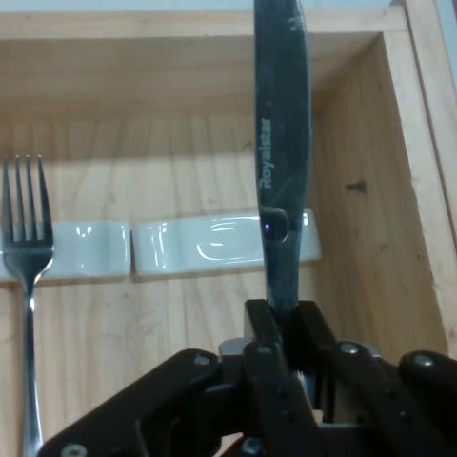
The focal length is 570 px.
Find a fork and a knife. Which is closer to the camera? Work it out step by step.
Fork: at (27, 248), depth ≈ 33.1 cm
Knife: at (281, 143), depth ≈ 16.5 cm
Depths: 16.5 < 33.1
Answer: knife
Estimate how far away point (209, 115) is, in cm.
38.5
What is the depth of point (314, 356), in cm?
14.7
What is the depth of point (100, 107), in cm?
35.9
